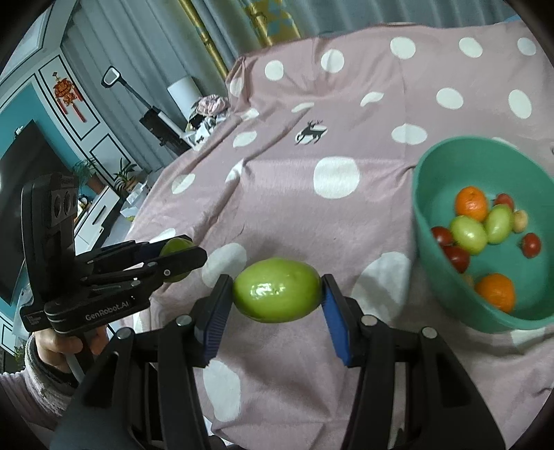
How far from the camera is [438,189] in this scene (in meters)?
0.19

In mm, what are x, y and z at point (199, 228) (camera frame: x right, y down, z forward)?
(-118, 4, 305)

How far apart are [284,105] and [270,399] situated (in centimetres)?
67.2

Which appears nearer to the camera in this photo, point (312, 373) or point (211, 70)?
point (312, 373)

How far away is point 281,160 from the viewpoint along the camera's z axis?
1.087 feet

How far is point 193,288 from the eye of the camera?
26.5 cm

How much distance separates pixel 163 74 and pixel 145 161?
1.26 metres

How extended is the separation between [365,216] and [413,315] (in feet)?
0.43

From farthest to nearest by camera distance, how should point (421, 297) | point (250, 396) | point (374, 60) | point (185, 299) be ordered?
point (374, 60), point (185, 299), point (421, 297), point (250, 396)

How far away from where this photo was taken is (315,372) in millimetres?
140

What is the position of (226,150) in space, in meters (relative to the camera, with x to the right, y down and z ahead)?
(-0.134, -0.195, 0.510)

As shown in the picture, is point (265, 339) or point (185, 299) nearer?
point (265, 339)

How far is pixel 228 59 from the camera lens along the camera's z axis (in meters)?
0.83

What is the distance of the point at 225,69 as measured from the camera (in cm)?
93.2

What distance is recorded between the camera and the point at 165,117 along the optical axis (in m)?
1.19

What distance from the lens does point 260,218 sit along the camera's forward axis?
0.31 meters

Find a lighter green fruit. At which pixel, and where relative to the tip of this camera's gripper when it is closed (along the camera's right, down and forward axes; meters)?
(276, 289), offset (-0.002, -0.006, -0.032)

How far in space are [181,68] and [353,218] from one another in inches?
57.14

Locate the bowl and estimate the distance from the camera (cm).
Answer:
(429, 193), 17.9 cm
